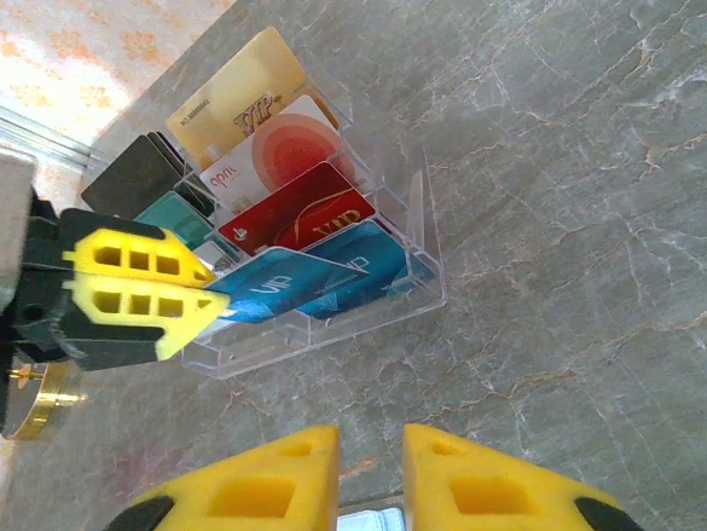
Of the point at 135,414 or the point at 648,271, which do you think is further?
the point at 135,414

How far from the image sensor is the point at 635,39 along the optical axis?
0.699ft

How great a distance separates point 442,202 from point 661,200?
0.351ft

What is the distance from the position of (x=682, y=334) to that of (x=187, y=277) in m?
0.197

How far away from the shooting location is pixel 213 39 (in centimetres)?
57.0

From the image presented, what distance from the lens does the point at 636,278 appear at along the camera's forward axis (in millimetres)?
183

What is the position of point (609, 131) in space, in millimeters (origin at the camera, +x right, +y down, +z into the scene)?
(116, -61, 209)

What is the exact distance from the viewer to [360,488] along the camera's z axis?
24.2cm

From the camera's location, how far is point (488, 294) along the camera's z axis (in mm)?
226

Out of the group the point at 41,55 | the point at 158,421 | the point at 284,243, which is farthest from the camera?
the point at 41,55

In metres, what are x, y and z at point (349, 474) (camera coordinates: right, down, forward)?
(-0.002, 0.111, 0.248)

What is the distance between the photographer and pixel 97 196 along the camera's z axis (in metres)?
0.310

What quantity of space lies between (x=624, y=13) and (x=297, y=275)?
200 mm

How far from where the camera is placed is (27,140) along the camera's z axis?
77.6 centimetres

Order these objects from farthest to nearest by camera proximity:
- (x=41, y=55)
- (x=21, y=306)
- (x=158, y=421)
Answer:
(x=41, y=55)
(x=158, y=421)
(x=21, y=306)

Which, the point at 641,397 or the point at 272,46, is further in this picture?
the point at 272,46

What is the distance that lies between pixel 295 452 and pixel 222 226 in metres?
0.199

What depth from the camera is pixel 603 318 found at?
0.615 ft

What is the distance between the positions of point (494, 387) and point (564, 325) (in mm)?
41

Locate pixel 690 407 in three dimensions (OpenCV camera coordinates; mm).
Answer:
(119, 50, 160)

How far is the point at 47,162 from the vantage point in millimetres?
797

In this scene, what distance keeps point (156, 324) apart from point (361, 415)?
0.120 m

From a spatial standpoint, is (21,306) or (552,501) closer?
(552,501)
